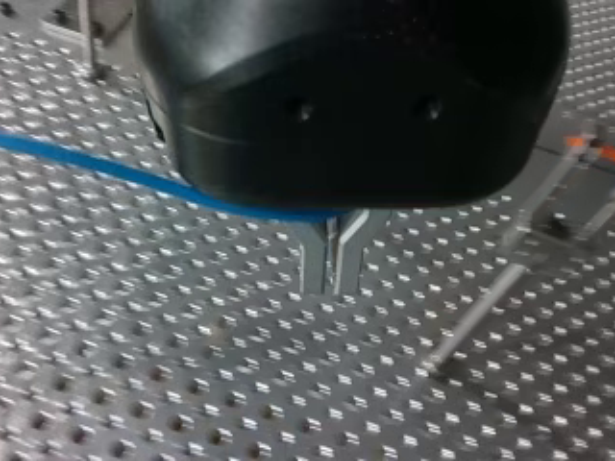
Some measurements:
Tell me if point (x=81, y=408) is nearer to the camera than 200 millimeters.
no

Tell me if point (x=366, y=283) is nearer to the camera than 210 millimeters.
no

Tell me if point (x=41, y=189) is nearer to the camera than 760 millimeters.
yes

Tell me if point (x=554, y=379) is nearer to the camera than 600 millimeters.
yes

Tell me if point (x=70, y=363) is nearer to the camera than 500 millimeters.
yes

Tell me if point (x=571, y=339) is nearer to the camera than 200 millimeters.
no

